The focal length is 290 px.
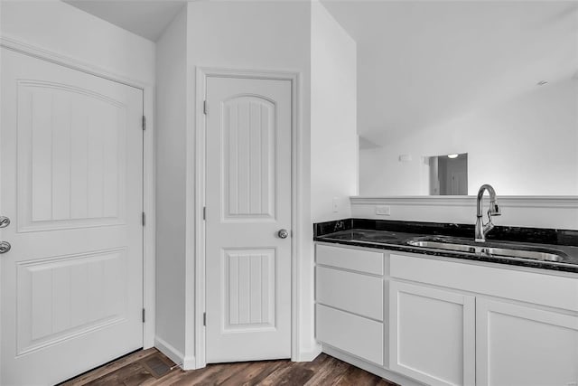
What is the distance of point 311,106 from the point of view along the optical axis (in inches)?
77.1

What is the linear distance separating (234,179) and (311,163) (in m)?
0.53

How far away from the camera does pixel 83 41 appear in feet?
6.19

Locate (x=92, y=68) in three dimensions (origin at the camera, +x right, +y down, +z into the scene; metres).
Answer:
(-1.31, -0.83, 1.91)

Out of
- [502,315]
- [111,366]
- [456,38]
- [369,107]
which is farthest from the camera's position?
[369,107]

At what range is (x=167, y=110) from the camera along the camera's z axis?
6.85 ft

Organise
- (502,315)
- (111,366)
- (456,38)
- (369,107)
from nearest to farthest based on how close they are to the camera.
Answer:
(502,315) → (111,366) → (456,38) → (369,107)

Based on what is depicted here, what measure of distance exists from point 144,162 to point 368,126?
3.52 meters

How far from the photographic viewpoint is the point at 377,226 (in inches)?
92.8

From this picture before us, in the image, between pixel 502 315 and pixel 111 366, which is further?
pixel 111 366

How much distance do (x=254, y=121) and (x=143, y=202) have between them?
105cm

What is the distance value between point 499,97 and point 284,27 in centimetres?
428

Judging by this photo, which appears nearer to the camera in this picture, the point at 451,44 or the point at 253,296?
the point at 253,296

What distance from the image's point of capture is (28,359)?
1653 millimetres

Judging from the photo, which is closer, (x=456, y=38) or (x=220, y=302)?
(x=220, y=302)

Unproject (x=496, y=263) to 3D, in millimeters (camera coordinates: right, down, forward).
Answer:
(969, 329, 1343)

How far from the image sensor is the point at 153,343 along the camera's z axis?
2174mm

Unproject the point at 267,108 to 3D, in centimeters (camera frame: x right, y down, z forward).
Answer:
(-15, -58, 196)

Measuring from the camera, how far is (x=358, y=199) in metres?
2.42

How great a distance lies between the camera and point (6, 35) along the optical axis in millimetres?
1579

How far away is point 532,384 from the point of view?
1271 millimetres

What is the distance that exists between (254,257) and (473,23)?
2524mm

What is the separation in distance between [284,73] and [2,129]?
5.39ft
